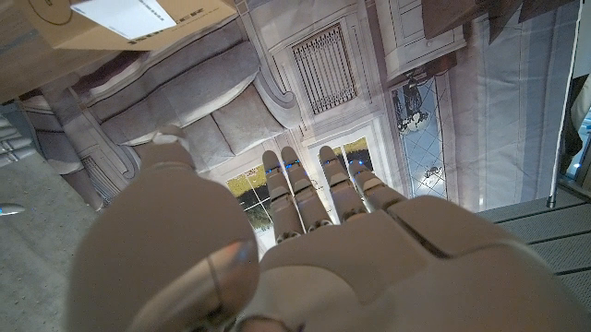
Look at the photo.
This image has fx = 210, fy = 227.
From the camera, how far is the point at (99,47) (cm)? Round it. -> Roughly 23 centimeters
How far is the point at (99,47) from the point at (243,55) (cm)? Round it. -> Roughly 40 centimeters
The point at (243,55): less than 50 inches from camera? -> Yes
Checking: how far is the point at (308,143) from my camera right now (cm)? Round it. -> Roughly 69 centimeters
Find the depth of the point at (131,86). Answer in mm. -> Roughly 640 millimeters
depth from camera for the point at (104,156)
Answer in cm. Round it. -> Roughly 72 centimeters
